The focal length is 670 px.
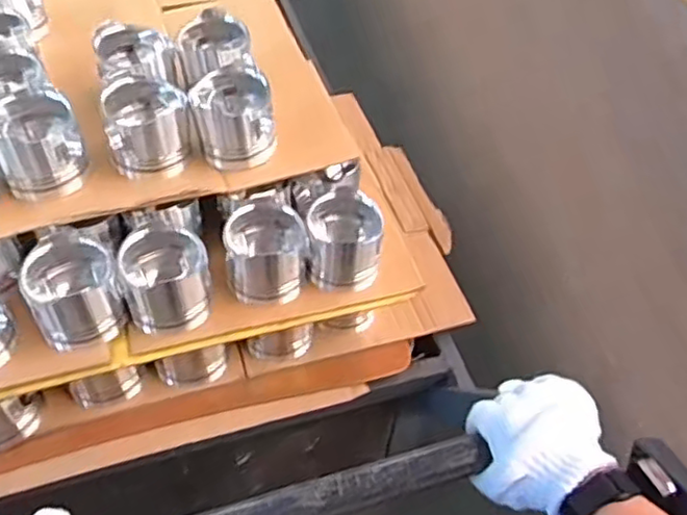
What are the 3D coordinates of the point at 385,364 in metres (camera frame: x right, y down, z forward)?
(0.053, 0.133, 0.845)

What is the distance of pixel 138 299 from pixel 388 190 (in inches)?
18.30

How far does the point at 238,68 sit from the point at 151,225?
198 mm

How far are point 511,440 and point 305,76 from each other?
2.110ft

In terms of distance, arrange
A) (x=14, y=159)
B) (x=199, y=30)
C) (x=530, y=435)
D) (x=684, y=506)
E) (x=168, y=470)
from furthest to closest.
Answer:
(x=168, y=470) > (x=199, y=30) > (x=14, y=159) > (x=530, y=435) > (x=684, y=506)

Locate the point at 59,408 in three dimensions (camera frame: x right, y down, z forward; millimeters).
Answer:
(-322, 171, 793)

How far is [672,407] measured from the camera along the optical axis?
164.3cm

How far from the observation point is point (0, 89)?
0.744 metres

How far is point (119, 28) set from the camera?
2.646 ft

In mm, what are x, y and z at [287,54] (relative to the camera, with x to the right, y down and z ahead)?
(-81, -297, 982)

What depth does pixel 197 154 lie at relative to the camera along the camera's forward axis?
78.6 centimetres

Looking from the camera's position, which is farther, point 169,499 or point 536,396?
point 169,499

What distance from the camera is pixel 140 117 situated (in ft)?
2.539

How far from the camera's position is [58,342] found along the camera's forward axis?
28.59 inches

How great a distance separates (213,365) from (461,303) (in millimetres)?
331

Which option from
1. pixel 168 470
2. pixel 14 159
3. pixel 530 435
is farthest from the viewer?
pixel 168 470

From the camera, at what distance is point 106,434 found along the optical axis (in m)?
0.805

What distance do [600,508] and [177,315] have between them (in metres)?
0.454

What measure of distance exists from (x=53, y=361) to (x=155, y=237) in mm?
167

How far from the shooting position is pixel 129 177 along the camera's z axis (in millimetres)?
771

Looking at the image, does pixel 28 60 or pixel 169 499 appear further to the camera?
pixel 169 499

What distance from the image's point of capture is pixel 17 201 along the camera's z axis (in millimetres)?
737

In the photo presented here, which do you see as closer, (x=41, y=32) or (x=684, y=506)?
(x=684, y=506)
